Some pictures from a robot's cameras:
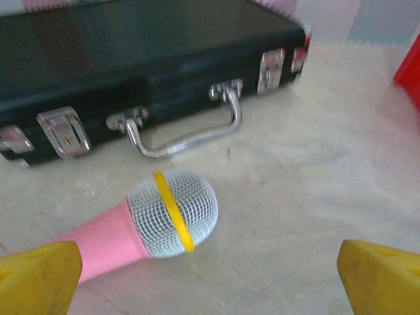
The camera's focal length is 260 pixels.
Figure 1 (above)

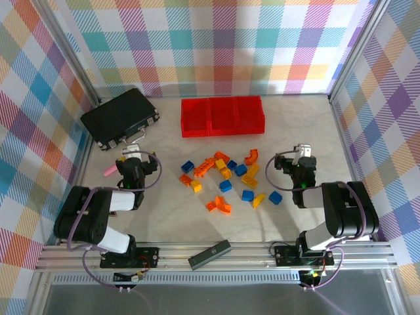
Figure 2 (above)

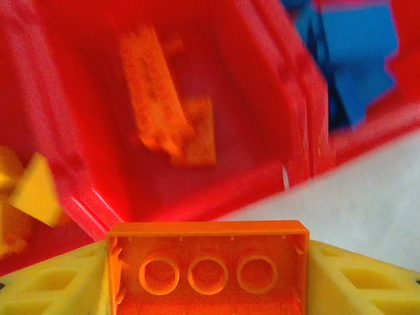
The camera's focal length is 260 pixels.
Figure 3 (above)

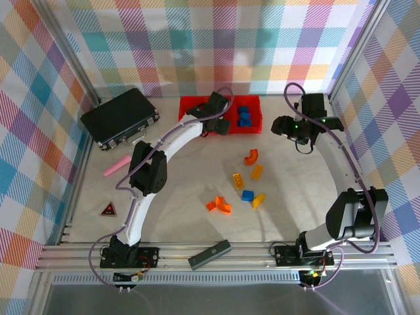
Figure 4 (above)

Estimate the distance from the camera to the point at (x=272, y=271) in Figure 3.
8.2 centimeters
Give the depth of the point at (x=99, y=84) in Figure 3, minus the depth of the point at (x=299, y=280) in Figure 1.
4.6 centimeters
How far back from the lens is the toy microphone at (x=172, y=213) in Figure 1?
13.6 centimeters
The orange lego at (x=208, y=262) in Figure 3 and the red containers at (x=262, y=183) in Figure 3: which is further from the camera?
the red containers
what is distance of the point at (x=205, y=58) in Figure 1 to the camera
21.9 centimeters
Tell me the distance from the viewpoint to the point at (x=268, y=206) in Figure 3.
19.3 centimeters
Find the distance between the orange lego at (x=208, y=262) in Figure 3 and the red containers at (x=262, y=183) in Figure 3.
8.1 centimeters
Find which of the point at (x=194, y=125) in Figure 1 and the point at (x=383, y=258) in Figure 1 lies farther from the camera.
the point at (x=194, y=125) in Figure 1
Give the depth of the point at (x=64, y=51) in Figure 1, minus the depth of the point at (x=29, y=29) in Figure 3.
8.6 centimeters
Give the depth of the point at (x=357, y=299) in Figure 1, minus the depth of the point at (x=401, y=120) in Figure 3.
-7.6 centimeters
